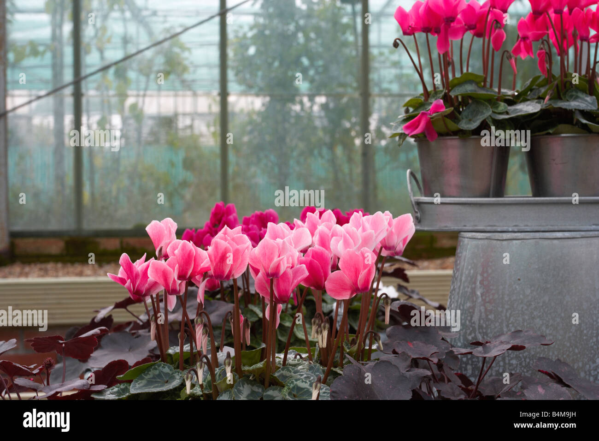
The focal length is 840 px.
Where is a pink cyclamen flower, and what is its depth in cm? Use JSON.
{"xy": [136, 277], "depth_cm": 91.7}
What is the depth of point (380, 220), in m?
0.911
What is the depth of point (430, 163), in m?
1.296
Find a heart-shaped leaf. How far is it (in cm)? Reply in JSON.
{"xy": [121, 348], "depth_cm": 114.8}
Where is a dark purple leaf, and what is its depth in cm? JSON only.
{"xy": [519, 339], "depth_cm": 98.1}
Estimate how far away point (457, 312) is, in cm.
125.3
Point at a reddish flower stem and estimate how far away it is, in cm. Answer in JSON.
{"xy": [237, 330], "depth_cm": 90.0}
